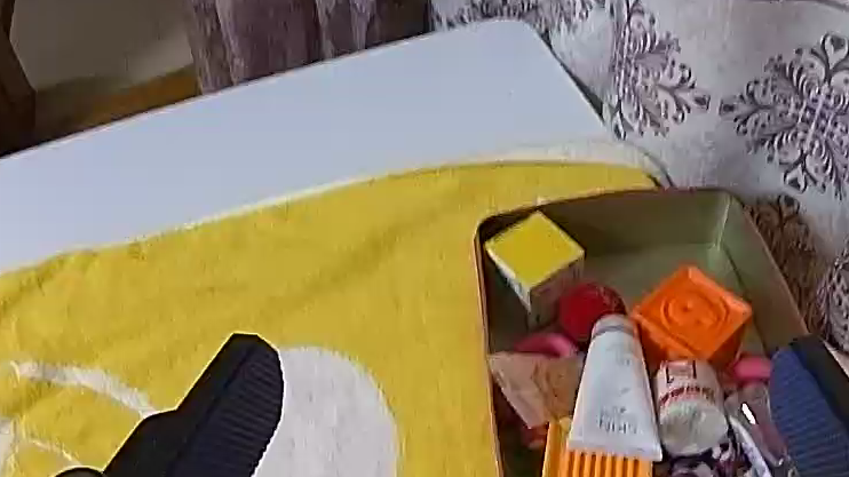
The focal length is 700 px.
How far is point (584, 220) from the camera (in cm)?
46.3
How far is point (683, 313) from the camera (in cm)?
39.1
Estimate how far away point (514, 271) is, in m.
0.413
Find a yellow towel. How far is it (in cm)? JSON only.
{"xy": [309, 284], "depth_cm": 47.2}
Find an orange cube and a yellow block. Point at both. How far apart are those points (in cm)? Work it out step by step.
Orange cube: pixel (692, 318), depth ≈ 38.7 cm
Yellow block: pixel (536, 255), depth ≈ 42.1 cm
Gap in the image plane ≈ 9.5 cm
Depth gap = 42.1 - 38.7 = 3.4 cm
Total distance = √(gap in the image plane² + depth gap²) = √(9.5² + 3.4²) = 10.1 cm
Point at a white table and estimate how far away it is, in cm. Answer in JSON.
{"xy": [240, 135], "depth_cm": 59.4}
